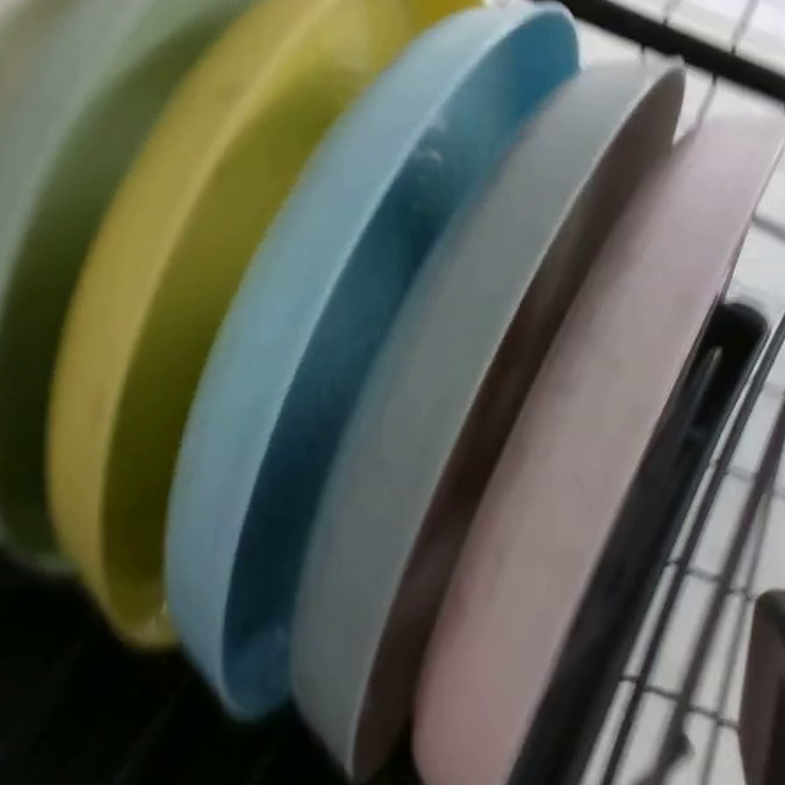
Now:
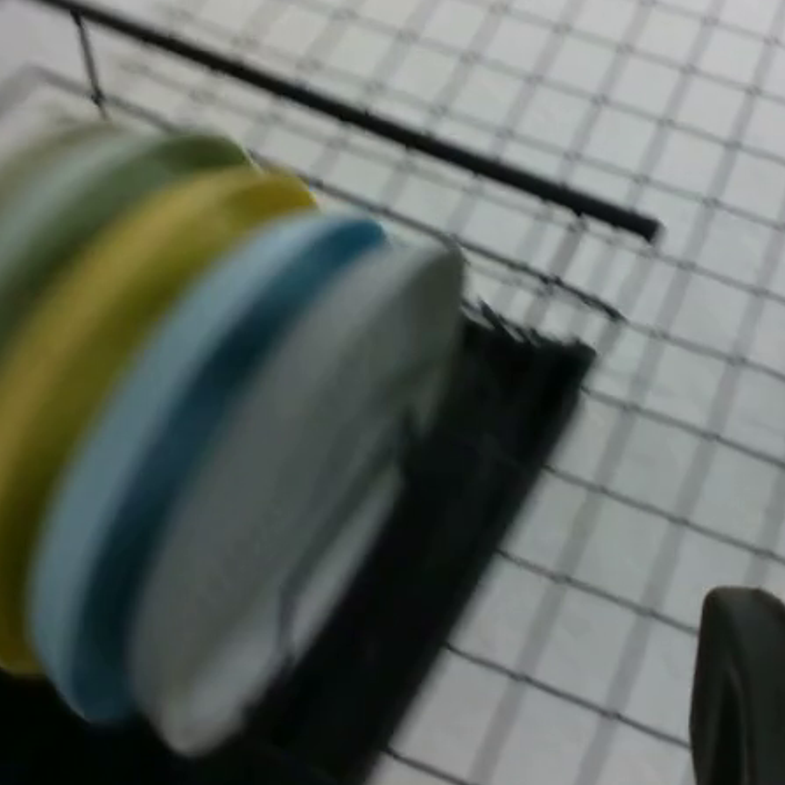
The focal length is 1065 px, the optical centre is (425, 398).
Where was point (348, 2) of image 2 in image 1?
out of view
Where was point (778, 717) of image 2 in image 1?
on the gripper
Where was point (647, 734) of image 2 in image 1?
out of view
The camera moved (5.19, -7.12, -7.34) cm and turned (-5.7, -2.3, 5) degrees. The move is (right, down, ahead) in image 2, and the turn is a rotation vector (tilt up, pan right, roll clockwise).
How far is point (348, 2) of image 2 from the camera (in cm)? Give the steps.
Match in image 1: out of view, so can't triangulate
Depth by eye ≈ 65.1 cm
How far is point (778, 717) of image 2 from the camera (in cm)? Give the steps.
Match in image 1: it moves with the camera, so can't triangulate
Depth by eye ≈ 8.6 cm
